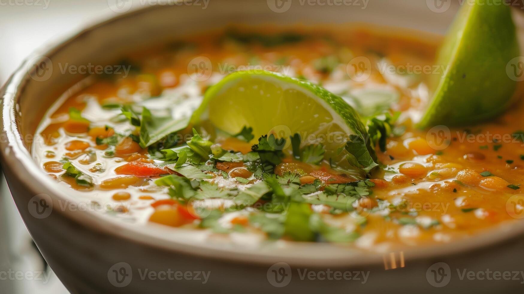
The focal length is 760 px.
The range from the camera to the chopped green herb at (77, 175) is 21 centimetres.
